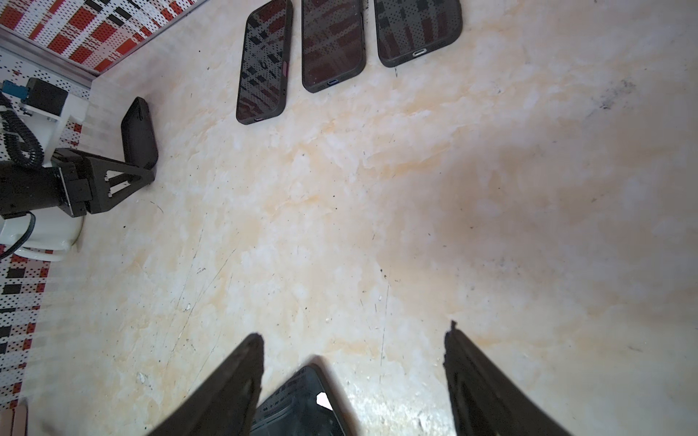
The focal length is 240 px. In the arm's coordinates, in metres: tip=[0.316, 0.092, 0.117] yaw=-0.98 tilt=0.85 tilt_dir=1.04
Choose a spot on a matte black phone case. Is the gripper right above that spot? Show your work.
Matte black phone case: pixel (343, 31)
Going straight down, the gripper lands at: (412, 318)
Offset right in the image ≈ -0.048 m
Offset up in the image ≈ 0.262 m
Image right, in the arm's axes = (cos(yaw), sin(yaw)) = (cos(-0.98), sin(-0.98)) = (0.557, -0.830)
Image up, in the arm's axes = (-sin(yaw), cos(yaw)) = (0.830, 0.557)
Move = offset right · image right + offset up · image up = -0.048 · (0.557, -0.830) + 0.262 · (0.830, 0.557) = (0.191, 0.186) m
Target = tip + move = (0.316, 0.092) + (0.191, 0.186) = (0.507, 0.278) m
Length of the move = √(0.191² + 0.186²) = 0.267 m
Lined up (within 0.02 m)? 0.267 ≥ 0.02, so no
